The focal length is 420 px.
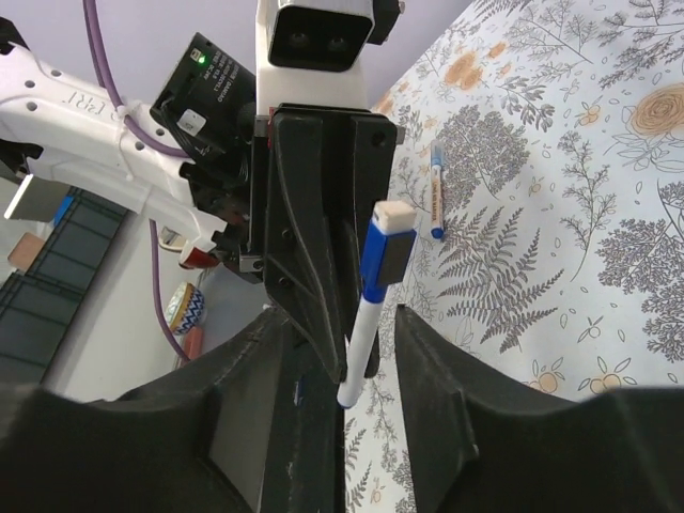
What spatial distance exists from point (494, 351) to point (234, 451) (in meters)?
0.25

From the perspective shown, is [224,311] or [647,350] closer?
[647,350]

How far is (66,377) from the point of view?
2.03 metres

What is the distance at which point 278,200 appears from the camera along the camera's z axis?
8.25 inches

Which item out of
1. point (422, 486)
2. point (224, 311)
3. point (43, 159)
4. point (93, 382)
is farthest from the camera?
point (93, 382)

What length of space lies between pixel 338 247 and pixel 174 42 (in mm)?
585

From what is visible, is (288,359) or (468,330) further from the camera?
(288,359)

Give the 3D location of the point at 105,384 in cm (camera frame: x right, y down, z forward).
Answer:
(-119.7, 62.1, 210.0)

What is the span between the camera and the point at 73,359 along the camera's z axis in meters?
2.08

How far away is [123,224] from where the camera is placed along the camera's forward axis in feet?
8.60

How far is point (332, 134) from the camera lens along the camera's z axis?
0.21 m

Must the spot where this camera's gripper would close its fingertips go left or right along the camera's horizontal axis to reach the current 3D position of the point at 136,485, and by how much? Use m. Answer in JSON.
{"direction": "left", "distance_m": 0.025}

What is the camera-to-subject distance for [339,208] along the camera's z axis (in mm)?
217

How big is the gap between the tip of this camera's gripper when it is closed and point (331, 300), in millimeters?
38

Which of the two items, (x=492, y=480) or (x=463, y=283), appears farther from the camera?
(x=463, y=283)

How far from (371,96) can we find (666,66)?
1.586 ft

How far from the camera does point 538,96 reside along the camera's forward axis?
14.93 inches

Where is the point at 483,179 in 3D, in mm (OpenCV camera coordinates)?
(131, -76, 389)

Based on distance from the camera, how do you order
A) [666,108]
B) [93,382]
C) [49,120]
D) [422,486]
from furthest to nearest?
[93,382] → [49,120] → [666,108] → [422,486]

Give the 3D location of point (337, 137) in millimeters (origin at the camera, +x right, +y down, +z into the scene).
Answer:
(-3, -61, 207)

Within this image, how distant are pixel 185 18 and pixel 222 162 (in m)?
0.44

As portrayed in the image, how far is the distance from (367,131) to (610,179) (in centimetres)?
19.4

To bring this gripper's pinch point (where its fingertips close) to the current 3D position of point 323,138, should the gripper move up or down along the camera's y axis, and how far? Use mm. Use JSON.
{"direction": "up", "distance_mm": 79}

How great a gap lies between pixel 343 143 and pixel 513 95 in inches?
10.93

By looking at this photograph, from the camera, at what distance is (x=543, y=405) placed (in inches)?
1.61

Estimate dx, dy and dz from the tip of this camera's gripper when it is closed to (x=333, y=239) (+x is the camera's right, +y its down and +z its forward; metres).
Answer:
(-0.003, -0.030, 0.071)

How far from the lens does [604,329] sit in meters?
0.25
